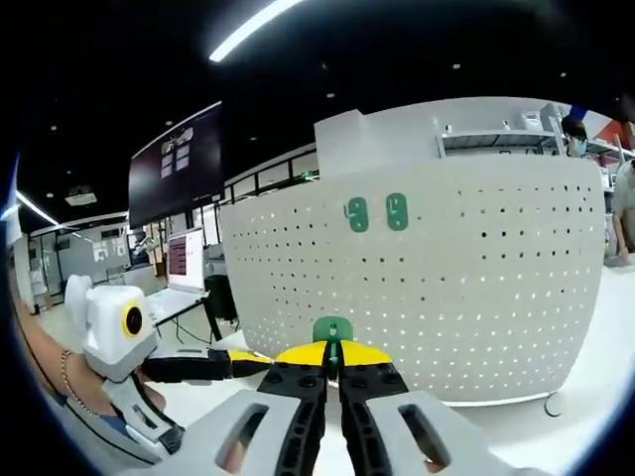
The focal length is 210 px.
The camera sees the mounted hooks at (397, 212) at a depth of 24 centimetres.
The Euclidean distance from the mounted hooks at (397, 212) to the pegboard at (446, 288) measures 11 centimetres.
The held green hook at (332, 329) appears at a camera distance of 12 centimetres.
Checking the dark screen at (174, 164) against the pegboard at (446, 288), the farther from the camera turns out to be the dark screen.
